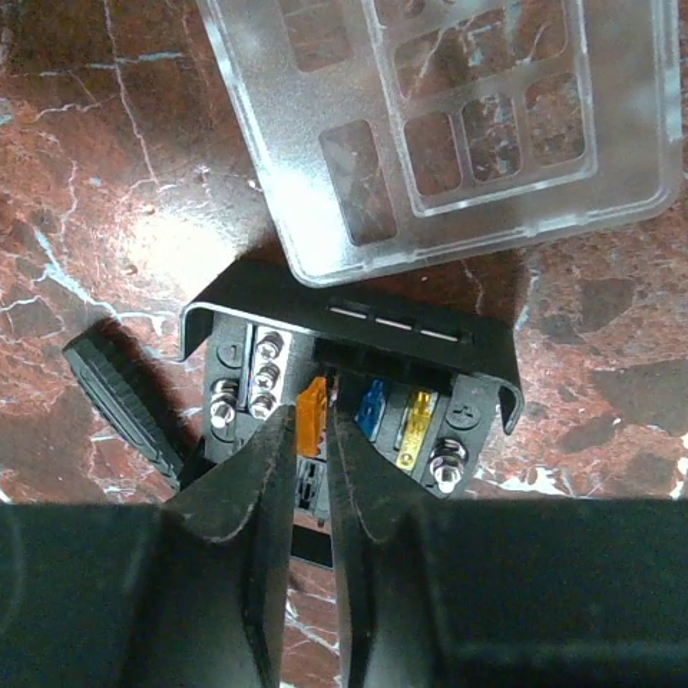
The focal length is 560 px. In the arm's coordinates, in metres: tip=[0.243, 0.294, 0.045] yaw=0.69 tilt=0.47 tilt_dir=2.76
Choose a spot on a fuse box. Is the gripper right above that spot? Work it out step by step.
Fuse box: at (346, 377)
Going straight down, the gripper lands at: (300, 401)
Error right in the picture ≈ 0.013 m
Error up in the picture ≈ 0.009 m
Picture right, in the arm's axes = (cos(yaw), sin(yaw)) = (cos(0.69), sin(0.69)) = (0.771, 0.637)
Picture up, in the arm's axes = (-sin(yaw), cos(yaw)) = (-0.637, 0.771)
Move = error right · picture right + error up · picture up = 0.013 · (0.771, 0.637) + 0.009 · (-0.637, 0.771) = (0.004, 0.015) m
Target = tip + move = (0.243, 0.294) + (0.004, 0.015) = (0.247, 0.309) m
Length of the move = √(0.004² + 0.015²) = 0.016 m
Lined up (within 0.02 m)? 0.016 < 0.02, so yes
